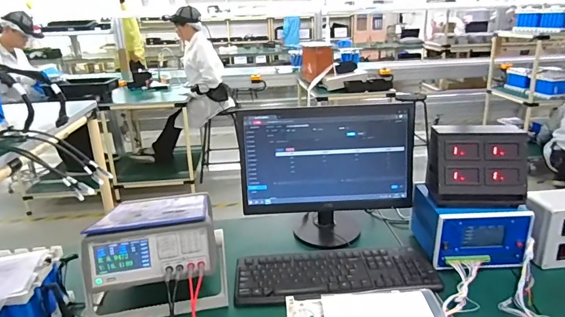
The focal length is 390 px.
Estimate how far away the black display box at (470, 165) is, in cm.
88.1
